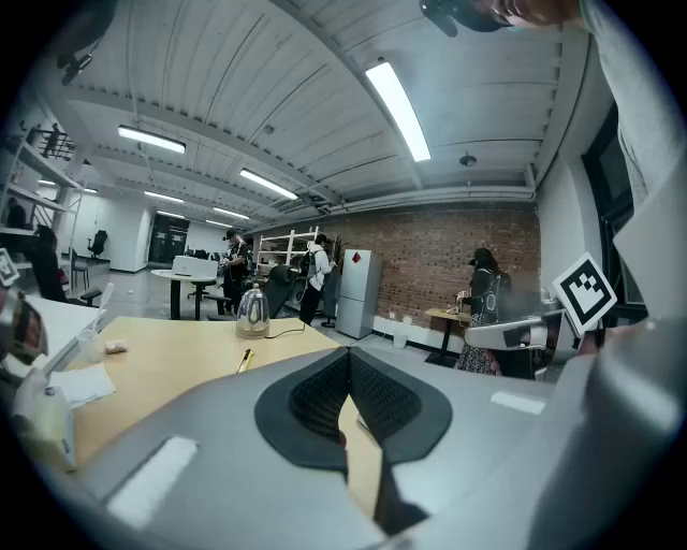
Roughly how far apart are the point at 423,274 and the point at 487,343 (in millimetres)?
2690

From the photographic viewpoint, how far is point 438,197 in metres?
2.287

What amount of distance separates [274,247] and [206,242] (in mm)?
2540

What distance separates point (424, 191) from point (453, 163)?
24.45 inches

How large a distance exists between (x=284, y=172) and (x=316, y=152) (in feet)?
2.194

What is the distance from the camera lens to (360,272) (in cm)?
260.0

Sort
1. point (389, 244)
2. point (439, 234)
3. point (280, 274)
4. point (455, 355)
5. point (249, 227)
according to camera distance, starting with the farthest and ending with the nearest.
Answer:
point (249, 227), point (389, 244), point (439, 234), point (455, 355), point (280, 274)

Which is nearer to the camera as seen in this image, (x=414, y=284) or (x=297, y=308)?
(x=414, y=284)

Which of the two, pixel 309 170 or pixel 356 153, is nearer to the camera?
pixel 356 153

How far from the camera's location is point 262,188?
3.383m

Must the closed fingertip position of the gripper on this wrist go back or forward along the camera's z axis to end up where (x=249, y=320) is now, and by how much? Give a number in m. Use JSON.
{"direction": "forward", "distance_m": 0.505}

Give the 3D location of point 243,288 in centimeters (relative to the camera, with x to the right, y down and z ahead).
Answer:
(-169.7, 30.4, 241.0)

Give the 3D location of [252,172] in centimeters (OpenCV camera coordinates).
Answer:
(-151.2, -159.3, 219.0)

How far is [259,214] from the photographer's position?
15.838 feet

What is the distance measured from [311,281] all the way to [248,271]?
1.117 m

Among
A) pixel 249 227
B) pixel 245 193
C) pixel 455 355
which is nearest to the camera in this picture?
pixel 455 355

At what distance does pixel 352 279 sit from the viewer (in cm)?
266.2

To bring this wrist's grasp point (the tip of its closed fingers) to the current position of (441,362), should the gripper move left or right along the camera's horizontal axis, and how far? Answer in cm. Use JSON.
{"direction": "right", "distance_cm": 134.3}

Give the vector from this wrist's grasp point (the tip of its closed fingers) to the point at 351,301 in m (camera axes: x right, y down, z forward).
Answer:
(0.088, 0.463, 2.530)

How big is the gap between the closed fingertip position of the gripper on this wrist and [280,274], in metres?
1.283

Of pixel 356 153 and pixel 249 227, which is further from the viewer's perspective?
pixel 249 227

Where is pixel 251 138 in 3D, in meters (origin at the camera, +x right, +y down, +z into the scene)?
(-1.368, -1.926, 1.767)

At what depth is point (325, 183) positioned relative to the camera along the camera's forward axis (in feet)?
9.832

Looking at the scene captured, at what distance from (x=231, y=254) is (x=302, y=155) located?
1957 millimetres

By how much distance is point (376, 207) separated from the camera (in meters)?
3.043

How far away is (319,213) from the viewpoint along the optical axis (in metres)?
3.856

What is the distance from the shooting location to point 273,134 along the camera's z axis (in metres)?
1.755
